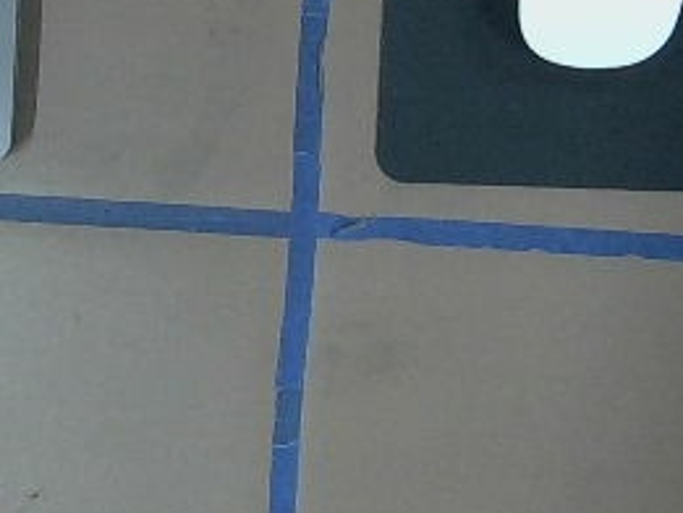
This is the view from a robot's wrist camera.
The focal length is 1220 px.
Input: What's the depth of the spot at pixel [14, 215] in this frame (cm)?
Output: 44.0
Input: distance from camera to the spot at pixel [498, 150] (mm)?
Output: 445
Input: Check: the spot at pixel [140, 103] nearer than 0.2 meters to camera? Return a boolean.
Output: False
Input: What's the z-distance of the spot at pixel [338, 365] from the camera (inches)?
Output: 18.1
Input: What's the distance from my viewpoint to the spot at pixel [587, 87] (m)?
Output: 0.443
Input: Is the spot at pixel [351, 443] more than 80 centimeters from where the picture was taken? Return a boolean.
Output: False
